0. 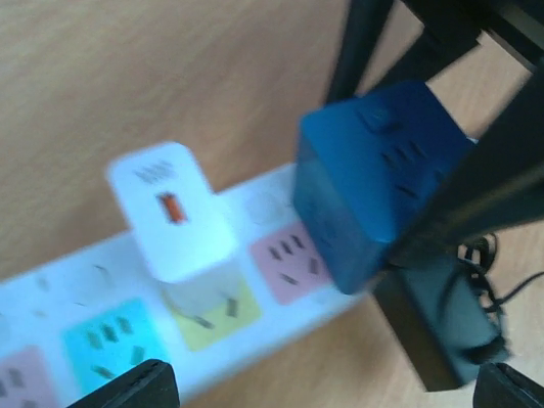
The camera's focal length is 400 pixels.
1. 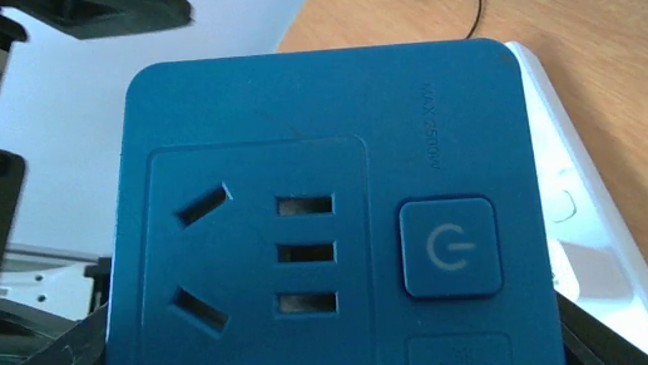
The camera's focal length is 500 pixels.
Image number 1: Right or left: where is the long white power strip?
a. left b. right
b
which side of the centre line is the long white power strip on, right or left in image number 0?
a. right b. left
b
